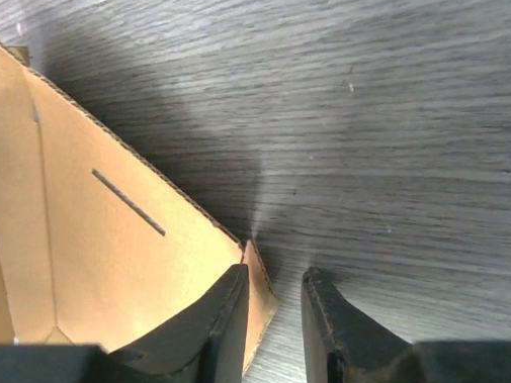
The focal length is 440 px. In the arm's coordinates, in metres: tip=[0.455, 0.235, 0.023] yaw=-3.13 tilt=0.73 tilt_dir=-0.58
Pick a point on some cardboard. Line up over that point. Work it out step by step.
Cardboard: at (37, 242)
Going straight down, the gripper lands at: (286, 264)
Offset right in the image ≈ -0.165 m
Offset up in the image ≈ -0.043 m (as if seen from straight overhead; perspective puts the point's pixel above the landing spot)
Image right, in the arm's axes = (cos(yaw), sin(yaw)) = (cos(-3.13), sin(-3.13)) = (-1.000, -0.012)
Image up, in the arm's axes = (-sin(yaw), cos(yaw)) = (0.012, -1.000)
Move = offset right · image right + offset up · image up = -0.165 · (-1.000, -0.012) + (-0.043) · (0.012, -1.000) = (0.164, 0.045) m
Goal = tip + move = (0.455, 0.235) + (0.164, 0.045) = (0.619, 0.280) m
Distance to move = √(0.164² + 0.045²) = 0.170 m
Lined up before moving (within 0.02 m)? 0.170 ≥ 0.02, so no
